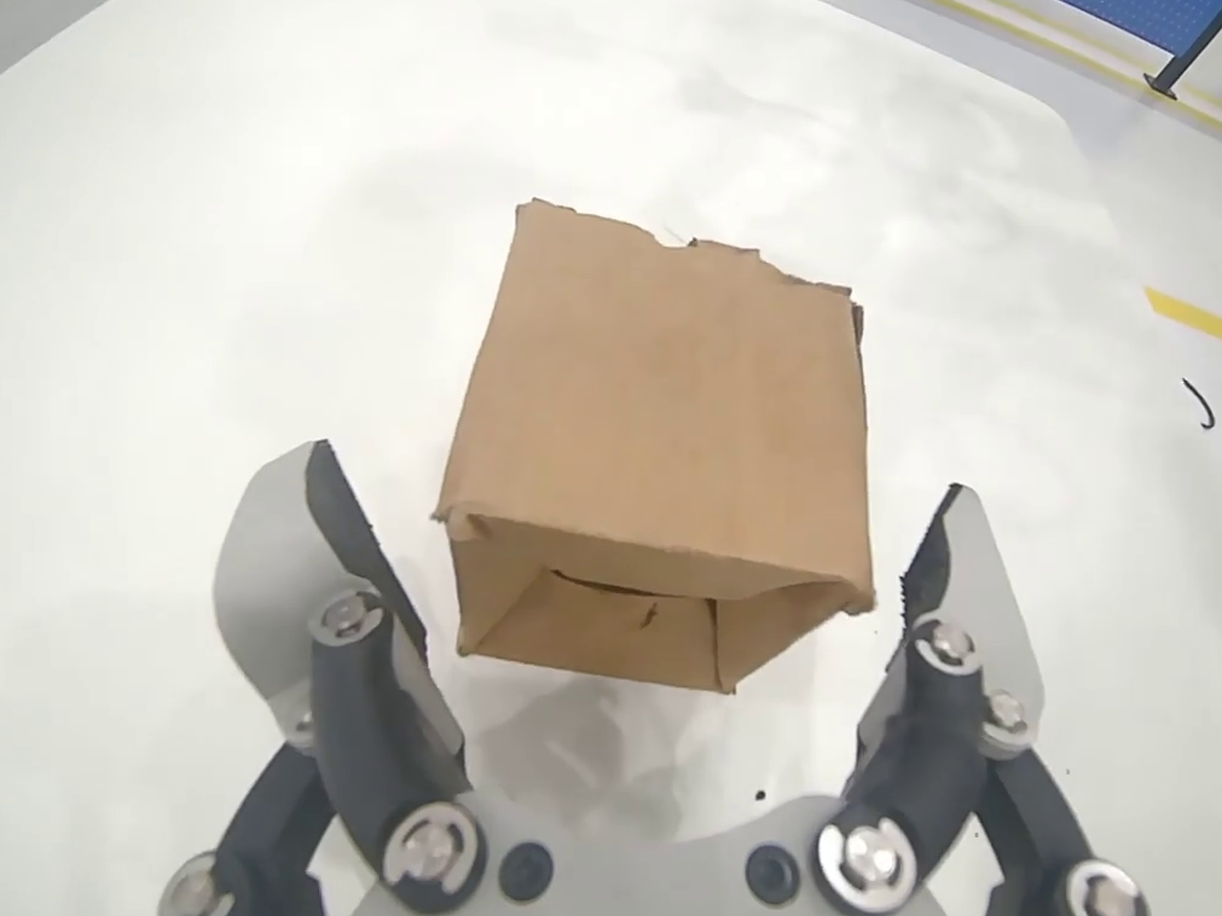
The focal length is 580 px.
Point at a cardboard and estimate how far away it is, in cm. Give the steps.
Position in the image: (654, 506)
Opposite edges: (459, 421), (865, 483)
Apparent span = sqrt((865 - 459)**2 + (483 - 421)**2) = 411 px
Actual span ~ 7.0 cm
Distance = focal length * actual span / apparent span = 580 * 7.0 / 411 = 9.9 cm
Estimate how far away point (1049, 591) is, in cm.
21.3
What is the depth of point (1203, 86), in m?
2.373
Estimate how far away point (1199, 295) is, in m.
1.576
